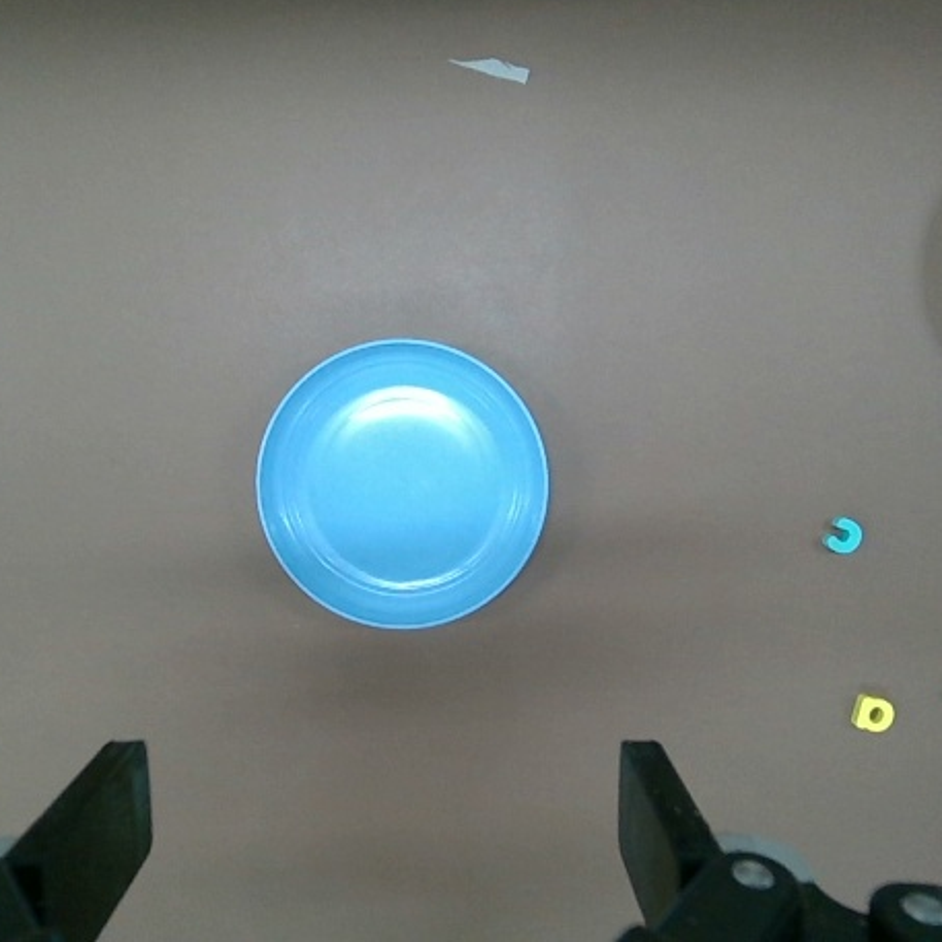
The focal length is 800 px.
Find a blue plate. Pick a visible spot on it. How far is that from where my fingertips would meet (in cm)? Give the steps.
Where the fingertips would meet: pixel (387, 758), depth ≈ 16.4 cm
Blue plate: pixel (400, 483), depth ≈ 56.0 cm
Forward = object depth - fingertip depth = 56.0 - 16.4 = 39.6 cm
Right of the fingertips ≈ -1.5 cm
Down from the fingertips ≈ -4.3 cm
Distance = sqrt(forward^2 + right^2 + down^2) = sqrt(39.6^2 + (-1.5)^2 + (-4.3)^2) = 39.9 cm
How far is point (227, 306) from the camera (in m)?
0.56
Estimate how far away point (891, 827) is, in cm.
58.3
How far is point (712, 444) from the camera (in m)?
0.56
